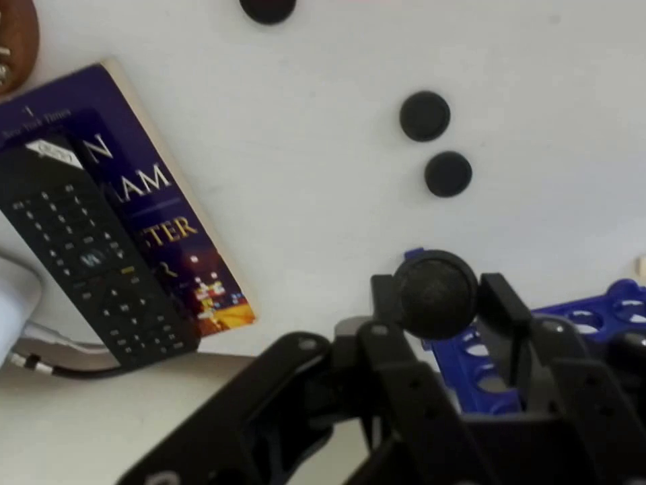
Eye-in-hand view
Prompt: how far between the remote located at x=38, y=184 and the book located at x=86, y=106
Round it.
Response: About 5 centimeters.

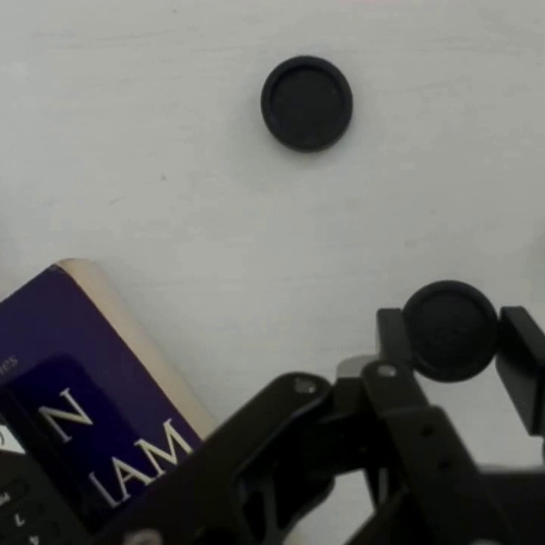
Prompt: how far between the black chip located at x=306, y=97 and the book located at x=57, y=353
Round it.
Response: About 11 centimeters.

